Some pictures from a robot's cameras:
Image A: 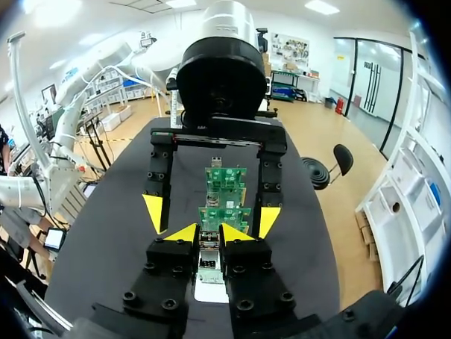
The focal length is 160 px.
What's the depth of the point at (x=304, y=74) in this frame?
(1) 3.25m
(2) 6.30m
1
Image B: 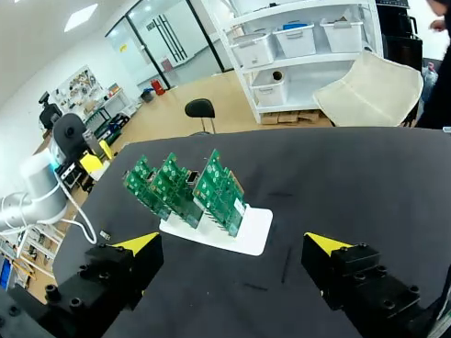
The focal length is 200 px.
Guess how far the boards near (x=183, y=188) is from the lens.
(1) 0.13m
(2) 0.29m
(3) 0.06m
2
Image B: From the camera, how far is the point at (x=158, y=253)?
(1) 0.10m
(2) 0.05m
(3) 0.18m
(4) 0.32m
1
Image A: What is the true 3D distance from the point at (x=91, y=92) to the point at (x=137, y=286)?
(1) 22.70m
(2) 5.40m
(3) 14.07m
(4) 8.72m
2
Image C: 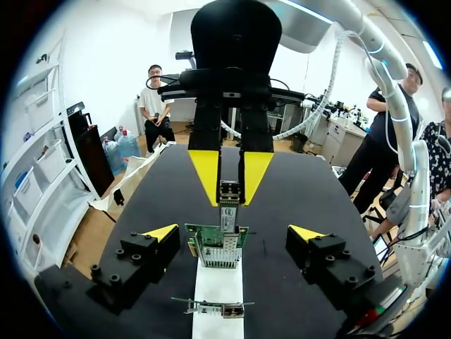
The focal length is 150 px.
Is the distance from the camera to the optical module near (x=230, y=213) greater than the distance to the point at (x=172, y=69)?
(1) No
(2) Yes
1
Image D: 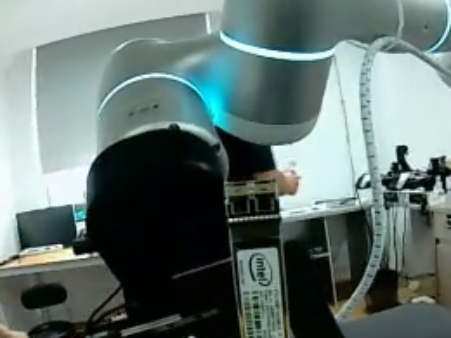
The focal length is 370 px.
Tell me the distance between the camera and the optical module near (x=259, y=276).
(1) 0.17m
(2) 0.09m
2
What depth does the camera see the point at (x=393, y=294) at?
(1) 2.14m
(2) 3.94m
1
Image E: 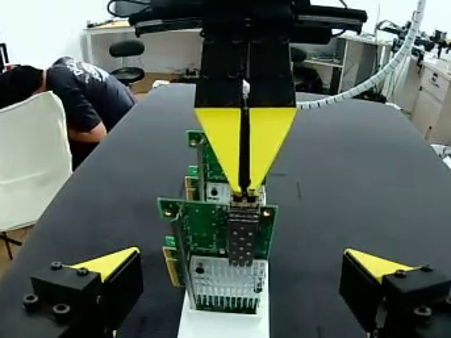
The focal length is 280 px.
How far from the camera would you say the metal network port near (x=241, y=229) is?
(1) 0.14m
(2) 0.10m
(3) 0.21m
1
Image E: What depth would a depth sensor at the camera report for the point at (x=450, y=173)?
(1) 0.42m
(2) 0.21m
1
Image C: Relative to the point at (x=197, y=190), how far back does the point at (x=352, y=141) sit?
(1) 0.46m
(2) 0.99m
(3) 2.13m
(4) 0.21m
2
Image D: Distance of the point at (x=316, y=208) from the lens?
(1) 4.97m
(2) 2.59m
2
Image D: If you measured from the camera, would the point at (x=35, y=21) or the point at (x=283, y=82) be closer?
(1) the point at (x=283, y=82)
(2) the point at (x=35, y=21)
1
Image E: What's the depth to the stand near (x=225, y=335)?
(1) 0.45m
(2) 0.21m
2
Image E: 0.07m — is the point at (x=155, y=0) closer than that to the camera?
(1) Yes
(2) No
2
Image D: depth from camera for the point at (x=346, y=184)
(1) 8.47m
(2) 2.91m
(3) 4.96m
2
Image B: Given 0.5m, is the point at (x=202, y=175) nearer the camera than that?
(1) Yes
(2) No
1
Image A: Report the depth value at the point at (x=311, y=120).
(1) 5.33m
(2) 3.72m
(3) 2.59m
3
